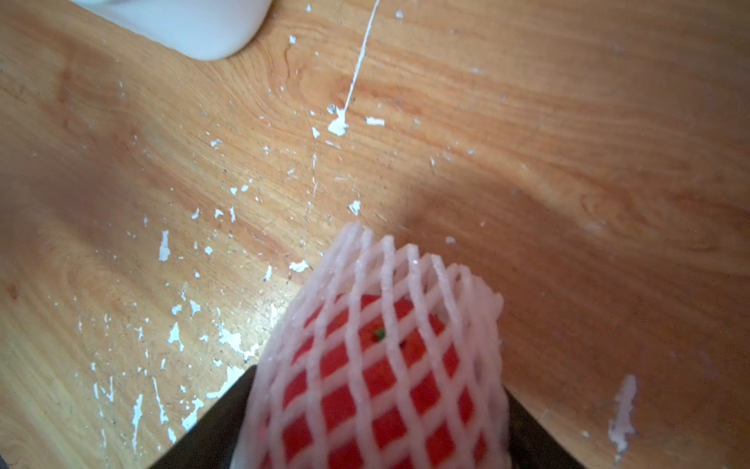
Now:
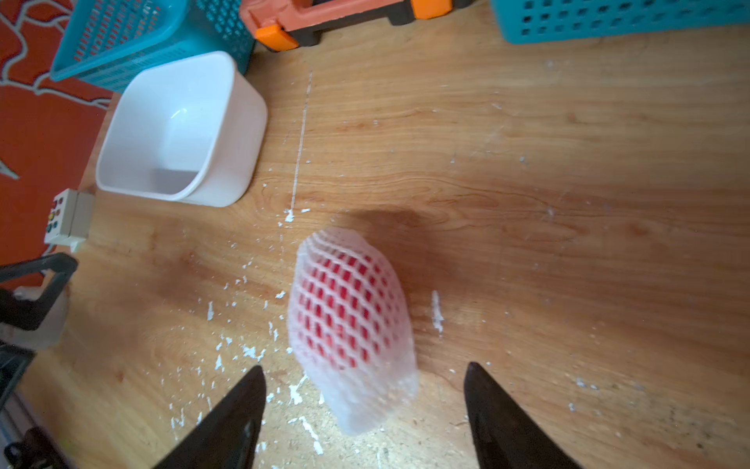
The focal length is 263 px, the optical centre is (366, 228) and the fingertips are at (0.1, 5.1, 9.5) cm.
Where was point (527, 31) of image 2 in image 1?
out of view
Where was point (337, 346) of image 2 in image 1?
out of view
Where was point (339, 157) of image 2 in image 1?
[477, 27]
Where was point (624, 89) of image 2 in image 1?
out of view
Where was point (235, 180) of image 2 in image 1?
[229, 11]
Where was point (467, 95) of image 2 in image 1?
out of view
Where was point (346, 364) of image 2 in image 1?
out of view
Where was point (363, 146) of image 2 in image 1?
[545, 16]
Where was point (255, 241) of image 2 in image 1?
[259, 150]
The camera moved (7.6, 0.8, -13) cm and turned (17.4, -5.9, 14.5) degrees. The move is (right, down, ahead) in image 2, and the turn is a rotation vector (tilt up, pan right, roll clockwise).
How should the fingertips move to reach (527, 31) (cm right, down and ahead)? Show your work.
Same point in image 1: out of view, so can't triangulate
Estimated depth ~ 20.6 cm
Right of the camera ~ 12.6 cm
Down from the camera ~ -14.5 cm
Offset = (right, down, depth) - fingertips = (12.6, -14.5, 20.6) - (0.1, 5.1, 9.5) = (12.5, -19.6, 11.1) cm
Is that point where the fingertips would close? no
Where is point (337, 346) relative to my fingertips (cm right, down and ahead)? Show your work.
Same point in image 1: out of view, so can't triangulate
Estimated depth ~ 14.8 cm
Right of the camera ~ -1.7 cm
Down from the camera ~ 6.2 cm
Offset = (right, down, depth) - fingertips = (-1.7, 6.2, 14.8) - (0.1, 5.1, 9.5) = (-1.8, 1.1, 5.3) cm
Is that point where the fingertips would close? no
